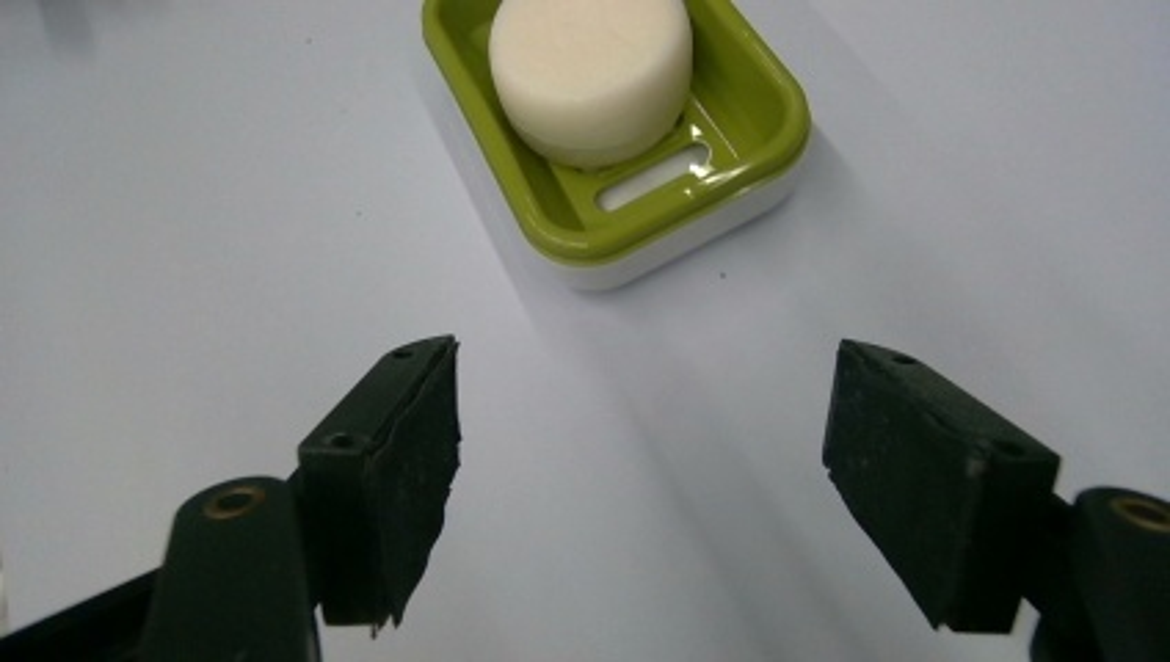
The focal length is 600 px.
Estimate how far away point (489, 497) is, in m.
0.19
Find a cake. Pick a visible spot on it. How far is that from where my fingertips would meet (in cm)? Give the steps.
Where the fingertips would meet: pixel (631, 365), depth: about 11.2 cm
Cake: pixel (591, 70), depth: about 17.7 cm
Ahead = object depth - fingertip depth = 17.7 - 11.2 = 6.5 cm
Right of the fingertips: about -0.7 cm
Down from the fingertips: about -8.3 cm
Distance = sqrt(ahead^2 + right^2 + down^2) = sqrt(6.5^2 + (-0.7)^2 + (-8.3)^2) = 10.6 cm
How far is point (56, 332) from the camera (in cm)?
23.7
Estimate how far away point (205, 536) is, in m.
0.06
